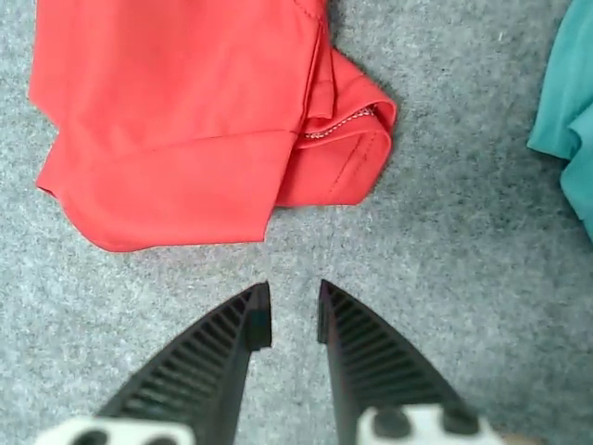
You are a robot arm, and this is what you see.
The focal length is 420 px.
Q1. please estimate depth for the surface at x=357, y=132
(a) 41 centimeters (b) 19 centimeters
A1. b

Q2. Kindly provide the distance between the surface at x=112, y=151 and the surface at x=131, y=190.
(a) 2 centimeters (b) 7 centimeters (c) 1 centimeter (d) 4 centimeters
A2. a

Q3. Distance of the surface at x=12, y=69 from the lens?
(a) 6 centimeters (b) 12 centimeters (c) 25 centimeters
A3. c

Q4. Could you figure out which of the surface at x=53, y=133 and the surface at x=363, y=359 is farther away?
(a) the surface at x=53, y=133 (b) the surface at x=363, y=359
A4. a

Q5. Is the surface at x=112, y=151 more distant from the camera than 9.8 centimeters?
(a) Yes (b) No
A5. a

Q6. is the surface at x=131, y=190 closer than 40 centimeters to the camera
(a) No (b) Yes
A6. b

